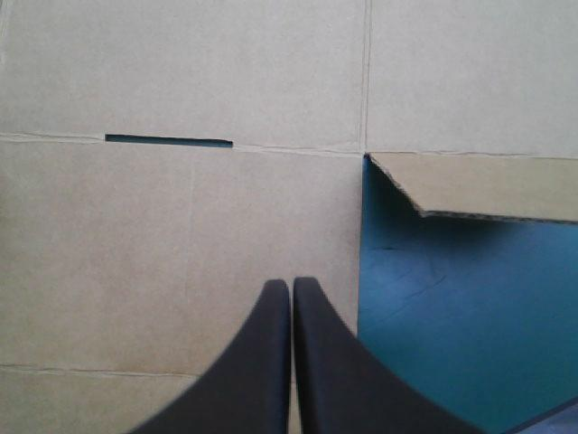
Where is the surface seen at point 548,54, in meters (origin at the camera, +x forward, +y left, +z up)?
(0.207, -0.120, 0.064)

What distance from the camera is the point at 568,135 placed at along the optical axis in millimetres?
202

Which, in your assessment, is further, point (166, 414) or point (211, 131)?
point (211, 131)

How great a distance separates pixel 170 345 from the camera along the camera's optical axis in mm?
192

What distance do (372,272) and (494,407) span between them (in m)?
0.073

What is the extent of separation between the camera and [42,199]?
202 mm

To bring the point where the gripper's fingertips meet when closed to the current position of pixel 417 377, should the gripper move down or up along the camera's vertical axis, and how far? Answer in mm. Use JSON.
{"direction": "down", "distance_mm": 45}

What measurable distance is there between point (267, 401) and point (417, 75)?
0.580 ft

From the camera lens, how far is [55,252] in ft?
0.651

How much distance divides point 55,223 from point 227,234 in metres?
0.076

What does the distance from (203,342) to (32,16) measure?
0.172 m

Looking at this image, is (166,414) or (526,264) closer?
(166,414)

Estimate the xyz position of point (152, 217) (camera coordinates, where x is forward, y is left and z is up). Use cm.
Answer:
(20.0, 5.9, -1.0)

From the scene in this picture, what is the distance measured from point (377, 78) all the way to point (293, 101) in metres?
0.040

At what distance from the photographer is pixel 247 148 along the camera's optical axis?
203 millimetres

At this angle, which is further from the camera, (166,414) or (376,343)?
(376,343)

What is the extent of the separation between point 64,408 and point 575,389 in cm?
21.3

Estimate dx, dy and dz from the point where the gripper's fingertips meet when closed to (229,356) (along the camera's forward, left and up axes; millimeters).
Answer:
(-40, 12, 3)

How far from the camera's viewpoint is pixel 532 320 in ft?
0.625

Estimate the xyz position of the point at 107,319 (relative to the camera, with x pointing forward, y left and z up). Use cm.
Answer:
(19.4, 7.6, -5.4)

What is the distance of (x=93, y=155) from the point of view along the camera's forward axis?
0.204 metres

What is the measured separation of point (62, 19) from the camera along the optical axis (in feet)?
0.703

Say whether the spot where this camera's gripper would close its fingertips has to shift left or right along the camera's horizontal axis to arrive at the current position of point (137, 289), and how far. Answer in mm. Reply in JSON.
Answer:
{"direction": "left", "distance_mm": 66}

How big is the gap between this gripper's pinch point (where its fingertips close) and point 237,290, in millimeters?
78

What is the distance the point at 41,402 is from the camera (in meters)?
0.190
